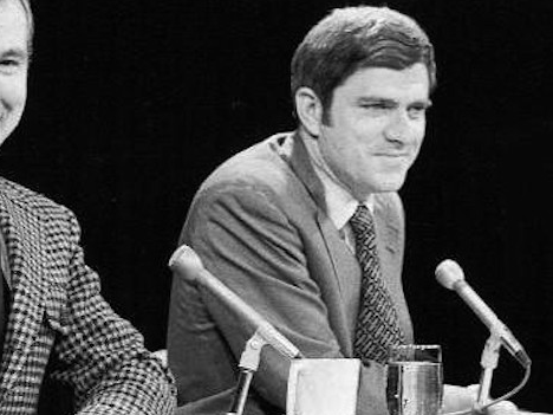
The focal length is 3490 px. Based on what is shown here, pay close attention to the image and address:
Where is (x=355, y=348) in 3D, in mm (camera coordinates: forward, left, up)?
(5775, -130, -233)

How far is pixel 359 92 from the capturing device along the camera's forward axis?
5.88m

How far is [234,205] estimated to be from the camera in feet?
18.4

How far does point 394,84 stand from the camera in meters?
5.87

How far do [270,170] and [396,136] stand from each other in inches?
9.3

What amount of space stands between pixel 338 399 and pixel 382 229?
207cm

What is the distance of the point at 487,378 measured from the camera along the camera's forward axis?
5.29 meters

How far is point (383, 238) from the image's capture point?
6.39 m

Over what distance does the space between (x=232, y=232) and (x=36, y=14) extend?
209 centimetres

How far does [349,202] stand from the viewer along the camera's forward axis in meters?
5.92

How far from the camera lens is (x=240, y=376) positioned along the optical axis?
458cm

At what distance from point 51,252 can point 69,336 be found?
0.12 metres

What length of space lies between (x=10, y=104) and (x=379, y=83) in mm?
1307

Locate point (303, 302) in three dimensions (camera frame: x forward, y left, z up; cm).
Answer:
(545, -4, -15)

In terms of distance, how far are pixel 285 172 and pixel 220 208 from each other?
23cm

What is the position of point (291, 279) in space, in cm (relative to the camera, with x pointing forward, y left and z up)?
(550, -2, -11)

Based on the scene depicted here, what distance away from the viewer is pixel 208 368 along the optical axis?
5.51m

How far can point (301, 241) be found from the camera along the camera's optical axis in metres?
5.69
